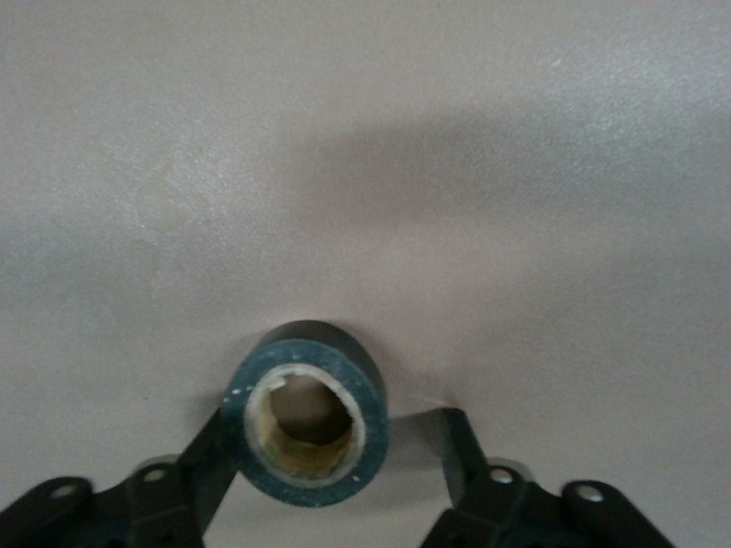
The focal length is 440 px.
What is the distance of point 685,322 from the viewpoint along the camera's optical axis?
5.51 inches

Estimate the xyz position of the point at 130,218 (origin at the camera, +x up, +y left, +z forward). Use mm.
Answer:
(19, 73, 135)

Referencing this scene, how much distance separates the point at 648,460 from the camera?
150 mm

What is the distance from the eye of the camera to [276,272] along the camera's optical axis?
0.453 feet

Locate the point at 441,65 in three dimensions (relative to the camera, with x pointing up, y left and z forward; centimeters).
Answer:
(6.1, -2.1, 12.5)

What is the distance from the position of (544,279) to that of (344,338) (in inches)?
2.55

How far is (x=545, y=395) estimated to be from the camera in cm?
14.6

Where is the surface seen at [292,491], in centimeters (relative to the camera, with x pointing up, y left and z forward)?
(-6.3, 2.3, 13.1)

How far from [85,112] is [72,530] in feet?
0.364

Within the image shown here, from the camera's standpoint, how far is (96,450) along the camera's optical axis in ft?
0.499

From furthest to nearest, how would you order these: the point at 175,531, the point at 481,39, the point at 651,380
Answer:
the point at 651,380
the point at 481,39
the point at 175,531

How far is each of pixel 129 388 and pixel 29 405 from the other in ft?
0.117

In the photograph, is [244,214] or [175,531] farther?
[244,214]

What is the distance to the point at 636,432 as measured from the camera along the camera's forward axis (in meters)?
0.148

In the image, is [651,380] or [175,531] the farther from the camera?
[651,380]

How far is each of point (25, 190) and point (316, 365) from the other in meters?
0.104

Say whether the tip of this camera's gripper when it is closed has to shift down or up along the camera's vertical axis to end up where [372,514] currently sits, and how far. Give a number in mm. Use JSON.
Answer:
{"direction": "down", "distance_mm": 21}

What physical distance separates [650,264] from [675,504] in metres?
0.087

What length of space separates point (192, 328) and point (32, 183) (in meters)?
0.064

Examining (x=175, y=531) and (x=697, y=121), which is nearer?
(x=175, y=531)

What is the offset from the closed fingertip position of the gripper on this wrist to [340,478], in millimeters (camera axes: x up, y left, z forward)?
(3, -2, -34)

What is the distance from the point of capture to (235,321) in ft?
0.465

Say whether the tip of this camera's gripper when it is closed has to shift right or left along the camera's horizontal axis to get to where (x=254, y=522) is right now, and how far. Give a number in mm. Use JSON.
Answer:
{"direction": "left", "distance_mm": 31}

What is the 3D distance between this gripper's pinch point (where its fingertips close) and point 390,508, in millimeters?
27

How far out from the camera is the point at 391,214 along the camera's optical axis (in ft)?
0.439

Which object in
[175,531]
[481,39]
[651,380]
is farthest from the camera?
[651,380]

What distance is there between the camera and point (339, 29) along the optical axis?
0.123 meters
